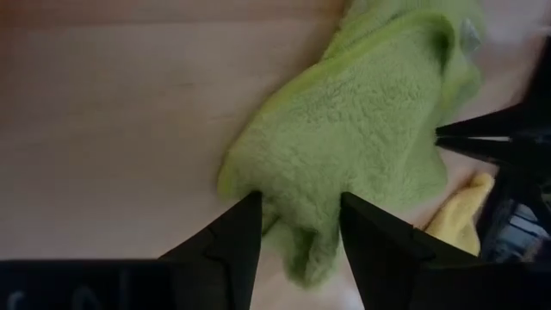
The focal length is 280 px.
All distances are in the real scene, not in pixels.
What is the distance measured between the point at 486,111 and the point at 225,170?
0.987ft

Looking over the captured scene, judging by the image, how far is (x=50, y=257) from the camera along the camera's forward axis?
8.4 centimetres

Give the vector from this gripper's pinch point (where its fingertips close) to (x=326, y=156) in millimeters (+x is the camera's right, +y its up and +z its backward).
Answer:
(10, 20, -8)

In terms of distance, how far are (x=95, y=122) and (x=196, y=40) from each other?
0.125ft

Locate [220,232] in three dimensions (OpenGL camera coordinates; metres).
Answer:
(-0.014, -0.019, -0.069)

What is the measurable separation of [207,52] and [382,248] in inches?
3.06

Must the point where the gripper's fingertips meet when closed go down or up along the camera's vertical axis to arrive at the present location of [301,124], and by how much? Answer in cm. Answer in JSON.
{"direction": "up", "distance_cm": 3.2}

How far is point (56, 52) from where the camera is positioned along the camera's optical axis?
0.067 metres

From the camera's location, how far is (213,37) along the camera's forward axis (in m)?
0.089

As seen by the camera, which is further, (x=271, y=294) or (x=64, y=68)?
(x=271, y=294)

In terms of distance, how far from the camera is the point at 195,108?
94 millimetres

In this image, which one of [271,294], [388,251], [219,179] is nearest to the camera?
[388,251]

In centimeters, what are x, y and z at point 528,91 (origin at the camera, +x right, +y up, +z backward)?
(32.4, 8.6, -35.7)

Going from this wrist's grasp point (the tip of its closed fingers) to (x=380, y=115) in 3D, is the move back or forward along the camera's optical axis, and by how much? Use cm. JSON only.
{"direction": "forward", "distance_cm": 2.4}

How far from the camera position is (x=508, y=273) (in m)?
0.037

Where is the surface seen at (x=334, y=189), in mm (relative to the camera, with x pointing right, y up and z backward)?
(24, -13, -119)

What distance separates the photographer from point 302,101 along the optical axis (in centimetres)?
11.0

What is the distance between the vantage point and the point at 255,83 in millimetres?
105

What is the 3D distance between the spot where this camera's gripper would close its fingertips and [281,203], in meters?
0.009

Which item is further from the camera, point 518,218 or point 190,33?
point 518,218

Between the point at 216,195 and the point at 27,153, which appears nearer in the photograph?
the point at 27,153

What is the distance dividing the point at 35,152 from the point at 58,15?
3.5 centimetres

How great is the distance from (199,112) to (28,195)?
0.052 meters

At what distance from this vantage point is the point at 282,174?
0.348ft

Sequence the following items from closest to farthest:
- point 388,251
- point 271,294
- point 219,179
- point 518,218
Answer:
point 388,251
point 219,179
point 271,294
point 518,218

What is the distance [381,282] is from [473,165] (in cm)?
32.9

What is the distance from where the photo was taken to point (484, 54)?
0.225 m
